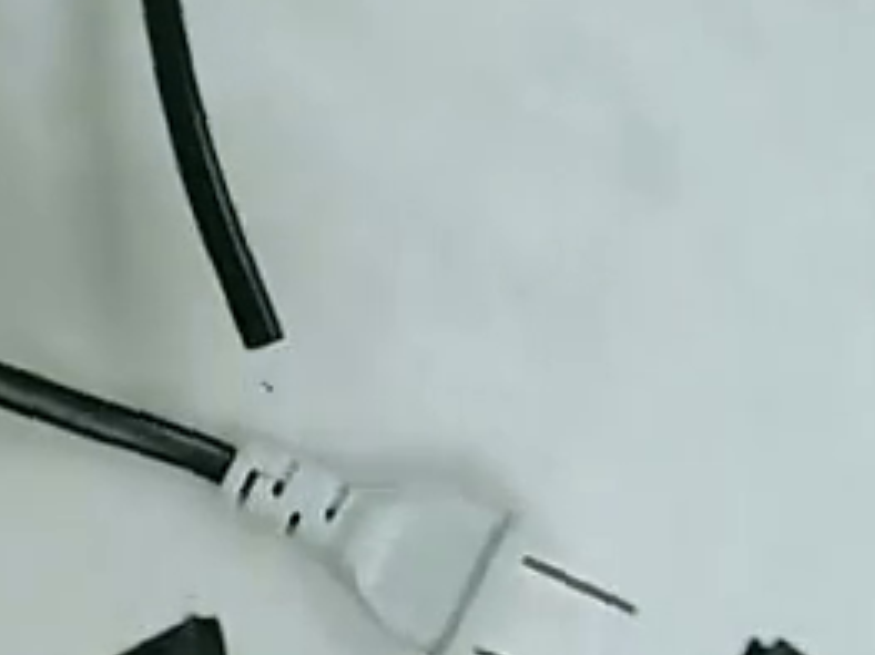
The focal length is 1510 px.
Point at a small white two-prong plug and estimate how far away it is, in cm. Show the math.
Position in the image: (437, 560)
Opposite edges: (379, 621), (478, 496)
Span in the image = sqrt((478 - 379)**2 + (621 - 496)**2) = 159 px
Real span ~ 2.1 cm
Distance from the camera = focal length * real span / span in the image = 1510 * 2.1 / 159 = 19.9 cm
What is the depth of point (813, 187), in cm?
18.5
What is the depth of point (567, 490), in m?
0.19
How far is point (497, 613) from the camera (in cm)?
19.7
